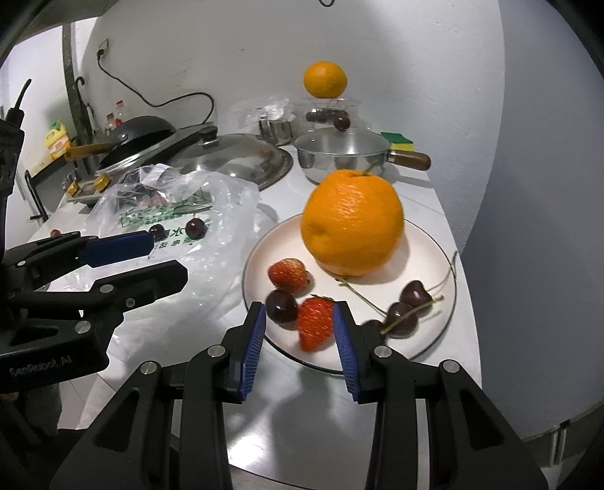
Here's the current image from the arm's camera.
(1) What's the distance from my viewpoint to the surface at 221,313? I need it in centimetres.
Solution: Around 20.4 cm.
(2) Out of the surface at 413,164 and the surface at 383,112, which is closer in?
Solution: The surface at 413,164, it seems.
(3) Identify the one closer to the camera: the surface at 368,375 or the surface at 201,179.
Solution: The surface at 368,375.
